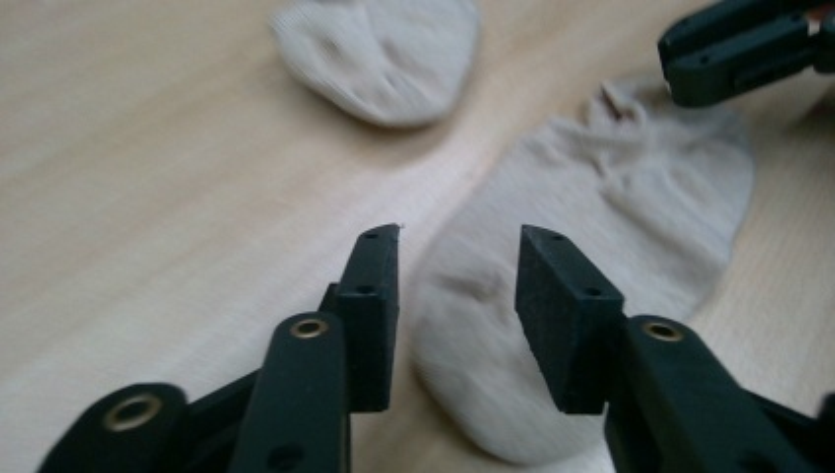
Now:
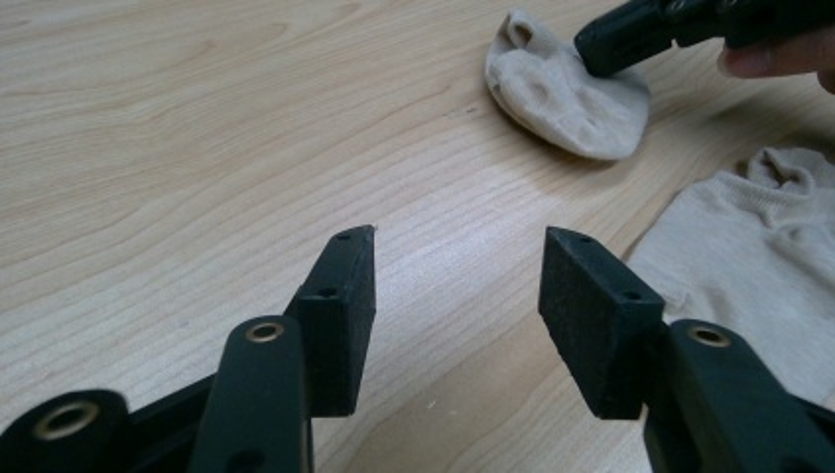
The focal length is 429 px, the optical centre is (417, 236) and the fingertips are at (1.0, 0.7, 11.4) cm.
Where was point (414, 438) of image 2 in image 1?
out of view
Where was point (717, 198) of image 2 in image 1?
[549, 149]
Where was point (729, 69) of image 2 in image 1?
out of view
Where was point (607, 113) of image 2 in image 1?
[417, 64]
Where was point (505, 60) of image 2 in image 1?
[282, 13]
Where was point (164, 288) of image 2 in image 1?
out of view
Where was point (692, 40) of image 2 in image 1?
out of view
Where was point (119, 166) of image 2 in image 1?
out of view
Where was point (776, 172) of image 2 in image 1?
[613, 108]
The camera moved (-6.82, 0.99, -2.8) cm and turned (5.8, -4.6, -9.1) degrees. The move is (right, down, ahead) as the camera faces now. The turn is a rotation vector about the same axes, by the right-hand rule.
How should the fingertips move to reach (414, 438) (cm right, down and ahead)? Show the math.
In image 1: out of view, so can't triangulate
Depth by eye ≈ 13.2 cm
Right of the camera = (x - centre x) * depth / focal length = (414 - 417) * 13.2 / 429 = -0.1 cm
Down from the camera = (y - centre y) * depth / focal length = (438 - 236) * 13.2 / 429 = 6.2 cm
Offset = (right, down, depth) - fingertips = (-0.1, 6.2, 13.2) - (1.0, 0.7, 11.4) = (-1.1, 5.5, 1.8) cm
Would the fingertips close on that exact spot? no
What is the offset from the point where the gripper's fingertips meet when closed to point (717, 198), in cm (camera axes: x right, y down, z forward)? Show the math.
In image 1: (549, 149)
Lens distortion: small
Without the rotation = (549, 149) rotated by (-5.8, 4.6, 9.1) degrees = (595, 216)
Shift in x = 595 - 717 = -122 px
Pixels from centre = 595 - 417 = 178 px
Depth = (focal length * move right - pixels from centre * move ahead) / shift = (429 * (-6.82) - 178 * (-2.8)) / (-122) = (-2925.78 - (-498.4)) / (-122) = -2427.38 / (-122) = 19.9 cm
Right of the camera ≈ 14.1 cm
Down from the camera ≈ -1.8 cm
Offset = (right, down, depth) - fingertips = (14.1, -1.8, 19.9) - (1.0, 0.7, 11.4) = (13.1, -2.5, 8.5) cm
Would the fingertips close on that exact spot? no
